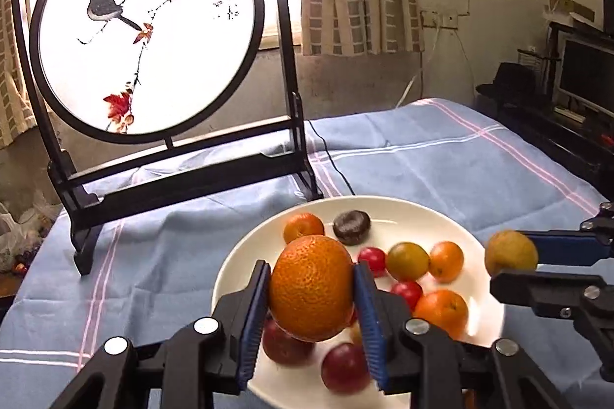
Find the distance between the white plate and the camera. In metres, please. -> 0.187
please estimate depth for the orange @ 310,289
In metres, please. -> 0.104
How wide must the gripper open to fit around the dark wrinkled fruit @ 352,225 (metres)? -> 0.041
